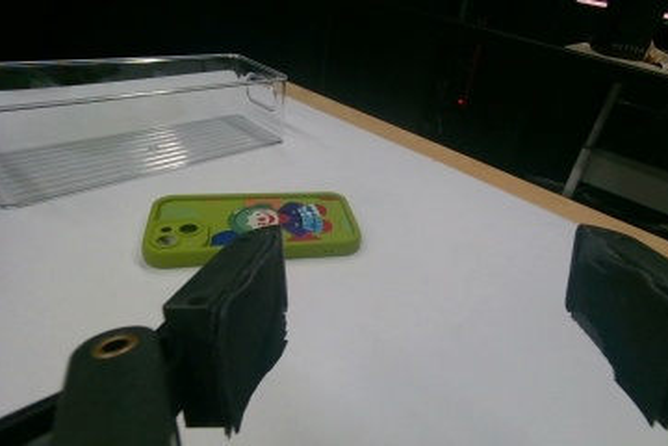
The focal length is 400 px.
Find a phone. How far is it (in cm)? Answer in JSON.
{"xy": [195, 222], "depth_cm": 29.3}
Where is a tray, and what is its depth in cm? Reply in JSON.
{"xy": [108, 121], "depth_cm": 38.7}
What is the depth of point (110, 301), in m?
0.23
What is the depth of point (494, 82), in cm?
185.2
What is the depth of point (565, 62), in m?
1.03
